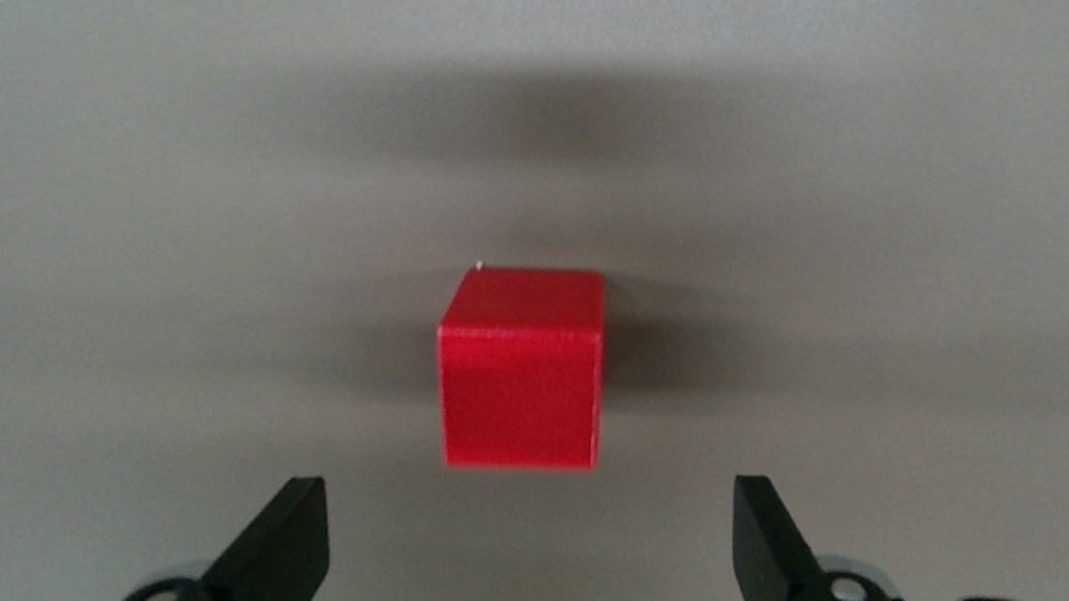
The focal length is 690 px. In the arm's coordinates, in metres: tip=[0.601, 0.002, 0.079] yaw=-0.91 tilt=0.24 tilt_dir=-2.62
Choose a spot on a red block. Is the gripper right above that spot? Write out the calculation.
Red block: at (518, 367)
Going straight down, the gripper lands at: (544, 395)
Offset right in the picture: about -0.008 m
Offset up in the picture: about 0.010 m
Picture right, in the arm's axes = (cos(yaw), sin(yaw)) = (cos(-0.91), sin(-0.91)) = (0.614, -0.790)
Picture up, in the arm's axes = (-sin(yaw), cos(yaw)) = (0.790, 0.614)
Move = offset right * picture right + offset up * picture up = -0.008 * (0.614, -0.790) + 0.010 * (0.790, 0.614) = (0.003, 0.012) m
New position = tip + move = (0.601, 0.002) + (0.003, 0.012) = (0.604, 0.014) m
Length of the move = sqrt(0.003^2 + 0.012^2) = 0.012 m
Lined up (within 0.02 m)? 0.012 < 0.02, so yes
